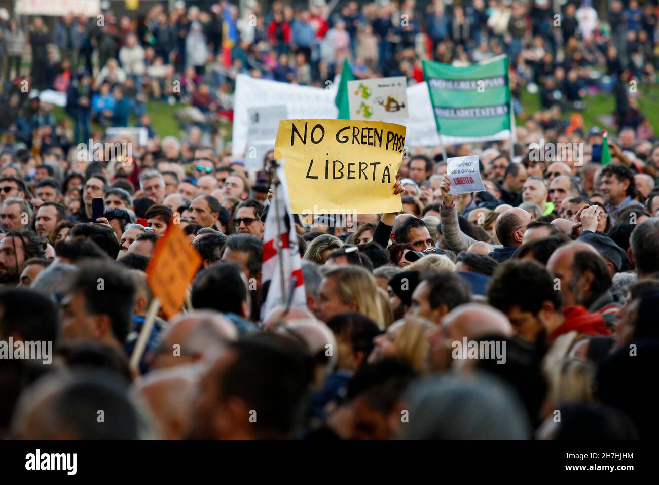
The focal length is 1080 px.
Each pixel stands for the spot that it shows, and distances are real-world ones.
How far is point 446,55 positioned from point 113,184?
18.8 m

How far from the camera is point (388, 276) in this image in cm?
707

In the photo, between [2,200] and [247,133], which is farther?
[247,133]

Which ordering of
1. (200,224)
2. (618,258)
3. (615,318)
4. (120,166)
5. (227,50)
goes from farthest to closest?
(227,50)
(120,166)
(200,224)
(618,258)
(615,318)

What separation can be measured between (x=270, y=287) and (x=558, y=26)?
28.8 meters

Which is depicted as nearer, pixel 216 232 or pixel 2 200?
pixel 216 232

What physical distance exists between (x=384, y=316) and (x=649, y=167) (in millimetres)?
10085

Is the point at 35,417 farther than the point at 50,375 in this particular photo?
No

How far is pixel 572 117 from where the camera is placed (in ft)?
85.6

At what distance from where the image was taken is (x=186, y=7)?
3503 centimetres

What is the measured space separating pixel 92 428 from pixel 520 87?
30.2 meters

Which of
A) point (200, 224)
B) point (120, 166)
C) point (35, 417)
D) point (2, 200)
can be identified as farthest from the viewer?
point (120, 166)

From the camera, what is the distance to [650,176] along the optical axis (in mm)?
13008

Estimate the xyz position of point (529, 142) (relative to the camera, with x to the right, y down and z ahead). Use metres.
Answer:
(3.78, -1.89, 20.33)

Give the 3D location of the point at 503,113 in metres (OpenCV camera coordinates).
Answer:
(2.35, -1.74, 14.51)

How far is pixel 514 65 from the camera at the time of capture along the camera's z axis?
32406 mm

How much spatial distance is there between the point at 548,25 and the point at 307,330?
30.0 metres

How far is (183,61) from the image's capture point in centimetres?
3052

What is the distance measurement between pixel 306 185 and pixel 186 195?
5133 mm

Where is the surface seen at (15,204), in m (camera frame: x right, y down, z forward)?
(-3.12, -0.38, 10.70)

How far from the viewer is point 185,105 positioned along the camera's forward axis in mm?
30688

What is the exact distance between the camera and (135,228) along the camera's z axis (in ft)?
30.0

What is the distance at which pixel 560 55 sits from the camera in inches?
1307
